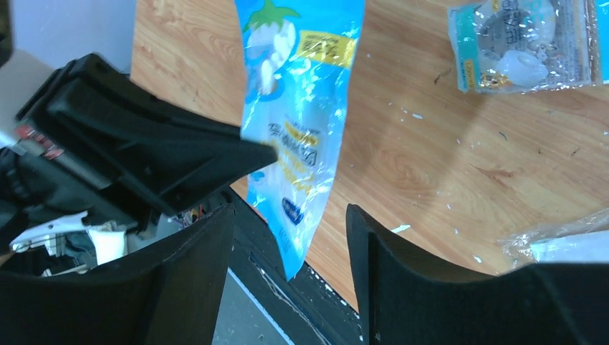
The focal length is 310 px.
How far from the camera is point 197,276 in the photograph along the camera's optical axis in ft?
0.314

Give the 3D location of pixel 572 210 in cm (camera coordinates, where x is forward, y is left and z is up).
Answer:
(20.3, -18.0, -2.7)

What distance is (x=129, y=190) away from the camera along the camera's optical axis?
0.652 ft

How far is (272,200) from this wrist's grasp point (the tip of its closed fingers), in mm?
73

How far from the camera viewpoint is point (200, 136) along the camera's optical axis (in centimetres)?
18.7

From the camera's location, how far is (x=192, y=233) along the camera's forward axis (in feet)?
0.337

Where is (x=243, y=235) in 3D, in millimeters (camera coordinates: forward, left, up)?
(438, 83, -91)

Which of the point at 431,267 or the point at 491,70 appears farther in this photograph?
the point at 491,70

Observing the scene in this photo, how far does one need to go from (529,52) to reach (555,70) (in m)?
0.018

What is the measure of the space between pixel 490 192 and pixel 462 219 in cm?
3.1

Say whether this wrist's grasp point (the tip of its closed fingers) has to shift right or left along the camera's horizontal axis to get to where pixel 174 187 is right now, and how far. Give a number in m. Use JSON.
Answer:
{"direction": "left", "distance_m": 0.076}

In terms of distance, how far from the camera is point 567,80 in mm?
183

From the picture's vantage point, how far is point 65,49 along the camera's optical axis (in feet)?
1.740

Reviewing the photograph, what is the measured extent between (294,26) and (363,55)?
139mm

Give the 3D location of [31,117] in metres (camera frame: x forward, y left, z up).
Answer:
(0.141, 0.124, 0.025)

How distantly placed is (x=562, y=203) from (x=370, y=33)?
0.194m

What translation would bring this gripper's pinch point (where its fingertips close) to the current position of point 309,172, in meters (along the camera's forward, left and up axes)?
(0.032, -0.010, 0.018)

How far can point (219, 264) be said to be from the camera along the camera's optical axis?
0.120 meters

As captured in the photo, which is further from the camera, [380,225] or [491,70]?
[491,70]

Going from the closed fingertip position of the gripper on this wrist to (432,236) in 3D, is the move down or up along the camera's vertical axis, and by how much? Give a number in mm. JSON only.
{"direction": "down", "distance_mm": 38}

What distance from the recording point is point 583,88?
0.621 feet

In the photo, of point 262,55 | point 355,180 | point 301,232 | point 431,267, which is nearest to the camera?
point 431,267

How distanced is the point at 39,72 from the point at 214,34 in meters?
0.272

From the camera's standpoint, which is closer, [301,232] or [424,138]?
[301,232]

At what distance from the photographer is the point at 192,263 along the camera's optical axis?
0.301 ft

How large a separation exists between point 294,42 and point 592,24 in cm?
17.2

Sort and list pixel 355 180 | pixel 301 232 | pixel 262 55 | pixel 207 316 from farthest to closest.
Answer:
pixel 355 180 > pixel 301 232 > pixel 262 55 > pixel 207 316
